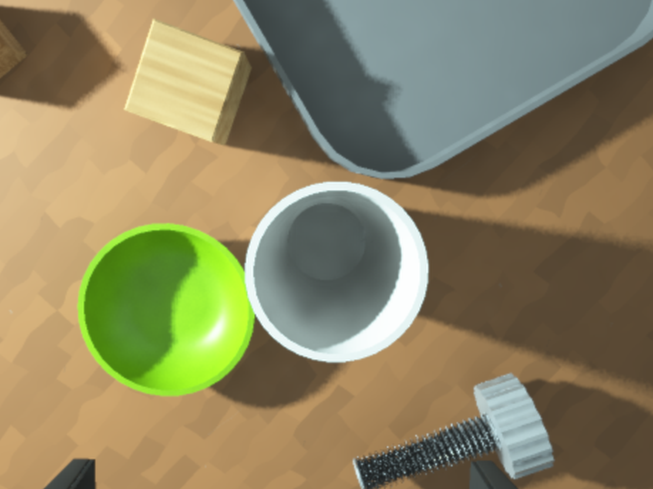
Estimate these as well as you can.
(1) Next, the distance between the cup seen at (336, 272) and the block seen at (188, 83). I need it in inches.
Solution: 4.7in
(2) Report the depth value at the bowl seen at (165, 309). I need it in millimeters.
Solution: 308mm
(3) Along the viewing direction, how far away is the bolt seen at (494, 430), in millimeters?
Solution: 293mm
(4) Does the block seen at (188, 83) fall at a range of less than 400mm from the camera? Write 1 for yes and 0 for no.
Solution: 1
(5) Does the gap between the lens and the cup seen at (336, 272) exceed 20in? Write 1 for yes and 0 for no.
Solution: 0
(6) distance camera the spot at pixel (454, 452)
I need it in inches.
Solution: 11.7in
